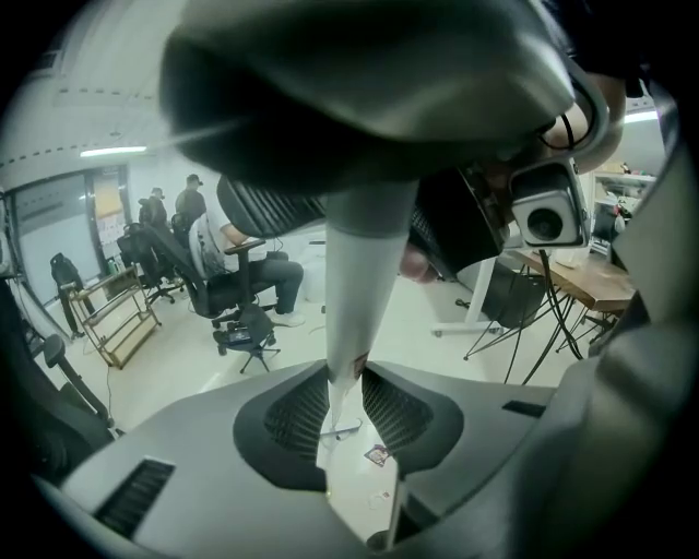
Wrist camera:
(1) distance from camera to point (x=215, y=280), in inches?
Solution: 36.7 inches
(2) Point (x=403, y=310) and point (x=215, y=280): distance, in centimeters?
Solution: 148.3 centimeters
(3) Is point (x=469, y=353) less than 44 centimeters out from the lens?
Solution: No
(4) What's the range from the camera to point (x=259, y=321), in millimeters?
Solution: 796 millimeters
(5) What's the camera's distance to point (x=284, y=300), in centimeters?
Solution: 121.3 centimeters
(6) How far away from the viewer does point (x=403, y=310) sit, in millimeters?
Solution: 1391 millimeters
